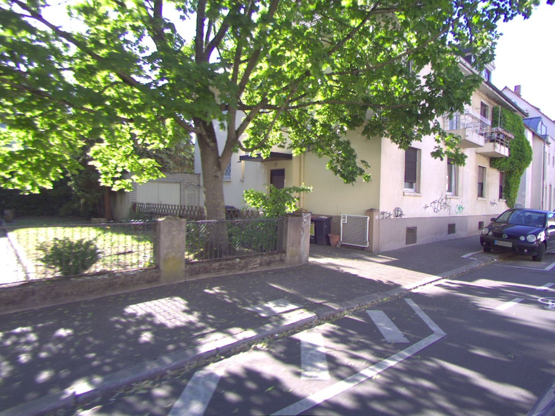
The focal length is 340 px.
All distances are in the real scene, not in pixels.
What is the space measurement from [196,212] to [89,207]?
5.99 metres

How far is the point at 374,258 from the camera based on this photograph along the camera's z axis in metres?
9.06

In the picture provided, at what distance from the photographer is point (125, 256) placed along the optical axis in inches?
278

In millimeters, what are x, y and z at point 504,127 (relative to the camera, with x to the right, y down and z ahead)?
(10448, -3549, 15322)

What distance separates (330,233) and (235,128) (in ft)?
18.9

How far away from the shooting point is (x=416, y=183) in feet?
40.1

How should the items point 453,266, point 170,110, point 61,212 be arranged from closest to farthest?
point 170,110 < point 453,266 < point 61,212

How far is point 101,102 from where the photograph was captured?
4521 millimetres

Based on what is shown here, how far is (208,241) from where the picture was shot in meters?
6.75

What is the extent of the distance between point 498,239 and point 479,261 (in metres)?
1.51

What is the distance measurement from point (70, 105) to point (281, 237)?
4.63m

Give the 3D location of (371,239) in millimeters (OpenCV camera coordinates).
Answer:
(2800, 908, 10160)

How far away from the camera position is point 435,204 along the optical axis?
42.3 ft

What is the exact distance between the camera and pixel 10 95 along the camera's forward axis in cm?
449

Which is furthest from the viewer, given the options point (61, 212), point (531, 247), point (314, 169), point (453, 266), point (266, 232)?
point (61, 212)

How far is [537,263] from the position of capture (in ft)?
29.9

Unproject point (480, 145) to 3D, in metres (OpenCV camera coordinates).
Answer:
(9.56, -2.82, 15.75)

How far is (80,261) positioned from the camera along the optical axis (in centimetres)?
538

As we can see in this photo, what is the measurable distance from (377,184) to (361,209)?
3.10ft

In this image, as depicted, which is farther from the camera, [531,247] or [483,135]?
[483,135]

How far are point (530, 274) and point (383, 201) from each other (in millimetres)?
4088

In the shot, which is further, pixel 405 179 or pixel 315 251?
pixel 405 179

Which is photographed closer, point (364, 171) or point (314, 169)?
point (364, 171)
